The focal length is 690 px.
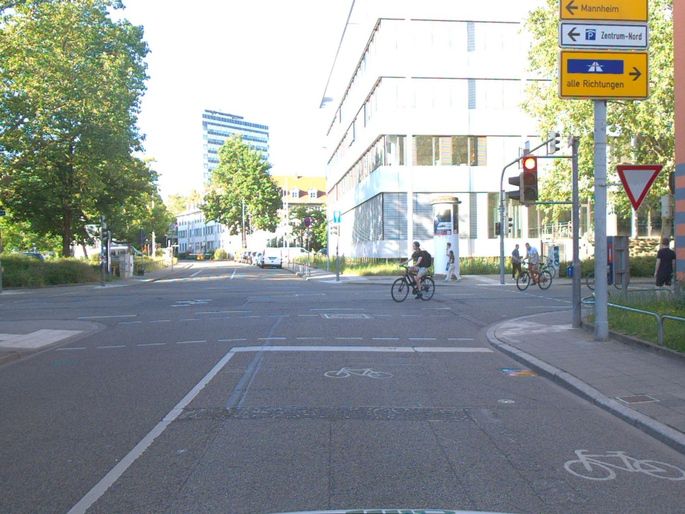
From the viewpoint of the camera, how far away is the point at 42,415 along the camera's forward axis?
23.5 feet

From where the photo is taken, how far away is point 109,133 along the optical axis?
33.2m

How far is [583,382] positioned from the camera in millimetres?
8244

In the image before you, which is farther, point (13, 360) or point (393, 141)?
point (393, 141)

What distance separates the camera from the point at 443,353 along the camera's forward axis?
1091 cm

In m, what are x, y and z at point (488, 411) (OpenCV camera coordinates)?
(1.49, 1.50, 6.99)

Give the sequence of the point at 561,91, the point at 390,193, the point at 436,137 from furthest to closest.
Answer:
the point at 436,137, the point at 390,193, the point at 561,91

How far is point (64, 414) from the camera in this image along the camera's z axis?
7.19 m

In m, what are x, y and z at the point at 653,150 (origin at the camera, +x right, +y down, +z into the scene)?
(16.08, -5.26, 35.15)

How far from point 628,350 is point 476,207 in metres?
38.1

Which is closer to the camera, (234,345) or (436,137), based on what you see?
(234,345)

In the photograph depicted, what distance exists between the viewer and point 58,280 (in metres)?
35.2

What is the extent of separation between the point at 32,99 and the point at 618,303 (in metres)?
26.4

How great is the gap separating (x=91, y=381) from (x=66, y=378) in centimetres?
81

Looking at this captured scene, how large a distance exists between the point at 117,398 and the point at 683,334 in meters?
7.73

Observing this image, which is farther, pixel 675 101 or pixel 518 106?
pixel 518 106

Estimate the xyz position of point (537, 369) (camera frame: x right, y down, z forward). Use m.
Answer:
(2.77, 1.52, 9.76)

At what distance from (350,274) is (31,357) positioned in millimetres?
31207

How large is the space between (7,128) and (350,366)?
3205 centimetres

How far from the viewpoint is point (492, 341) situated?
1252 centimetres

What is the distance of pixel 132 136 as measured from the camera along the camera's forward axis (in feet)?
128

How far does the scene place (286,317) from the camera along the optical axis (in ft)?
53.4

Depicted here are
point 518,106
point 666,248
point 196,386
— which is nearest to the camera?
point 196,386
